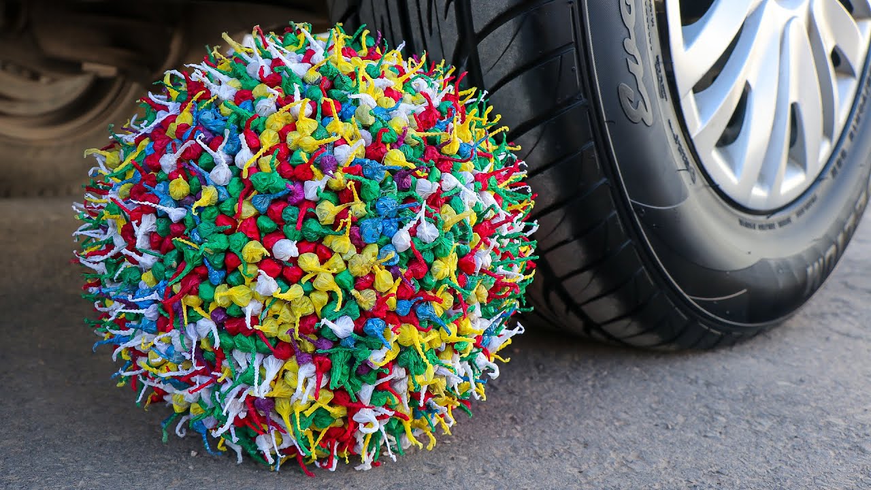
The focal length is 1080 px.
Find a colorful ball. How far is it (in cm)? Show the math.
Location: (308, 248)
Edges: (78, 261), (531, 230)
Span in the image = √((531 - 78)² + (261 - 230)²) = 454 px
Physical span ≈ 33.0 cm
Depth = focal length × physical span / span in the image = 1080 × 33.0 / 454 = 78.5 cm
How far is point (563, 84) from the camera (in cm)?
90.9
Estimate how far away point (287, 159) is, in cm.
76.4
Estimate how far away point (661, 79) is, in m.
0.970
